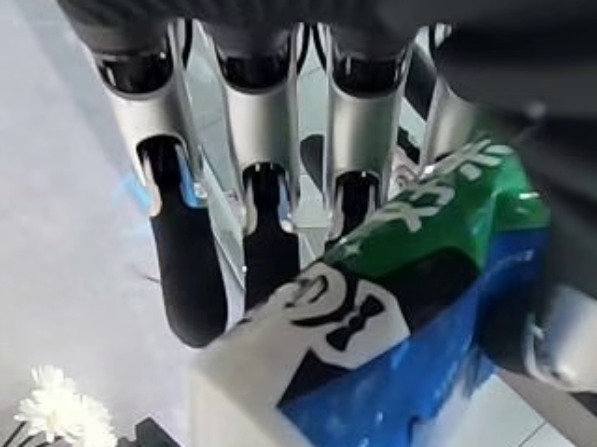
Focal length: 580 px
Pixel (594, 270) sits 8.2 cm from the camera.
Pixel (528, 69) sits 6.1 cm from the camera.
Pixel (260, 230) sits 16.0 cm from the camera.
Pixel (90, 300) sits 46.5 cm from the camera.
Pixel (407, 203) sits 11.1 cm from the camera.
Pixel (271, 444) sits 7.4 cm from the camera.
Seen from the camera, pixel (413, 425) lies at a depth of 8.3 cm.
The direct distance between pixel (260, 230) and pixel (90, 300) works out to 34.7 cm.
